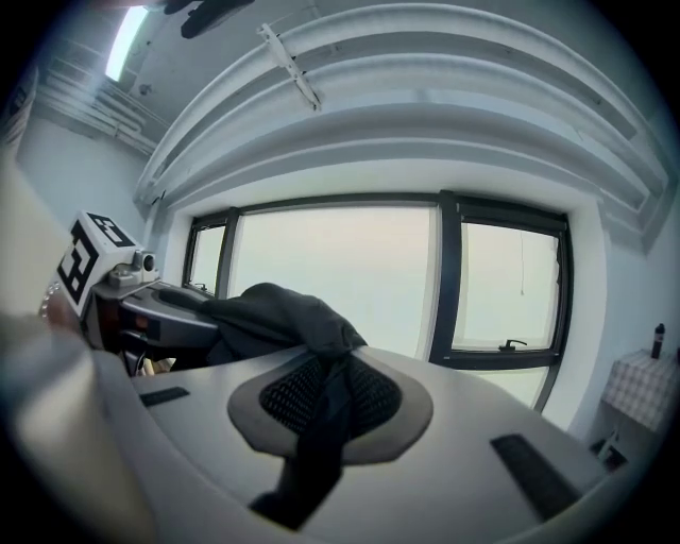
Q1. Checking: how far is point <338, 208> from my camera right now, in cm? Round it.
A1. 102 cm

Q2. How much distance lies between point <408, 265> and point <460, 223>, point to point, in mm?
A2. 353 mm

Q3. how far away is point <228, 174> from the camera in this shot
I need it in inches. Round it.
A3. 38 in

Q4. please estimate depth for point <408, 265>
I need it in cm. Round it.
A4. 85 cm

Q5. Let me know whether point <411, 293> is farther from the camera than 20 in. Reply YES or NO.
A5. YES

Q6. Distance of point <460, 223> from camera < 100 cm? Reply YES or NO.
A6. YES

